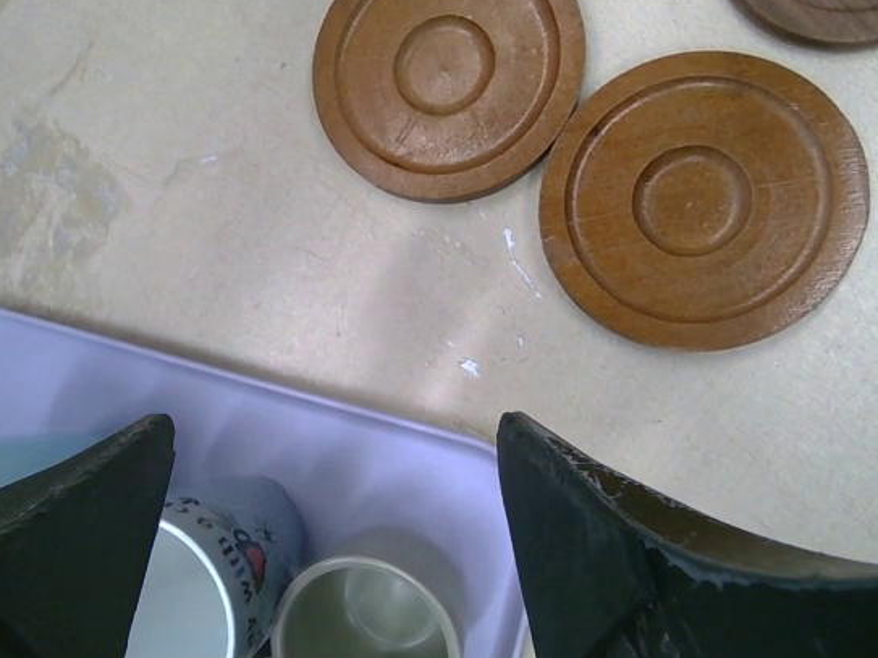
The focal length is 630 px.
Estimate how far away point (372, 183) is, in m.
0.260
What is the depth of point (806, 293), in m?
0.217
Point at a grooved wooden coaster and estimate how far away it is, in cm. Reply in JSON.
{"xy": [704, 194], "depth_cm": 23.0}
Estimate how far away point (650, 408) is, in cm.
24.0
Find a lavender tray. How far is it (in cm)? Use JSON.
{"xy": [7, 374], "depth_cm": 31.5}
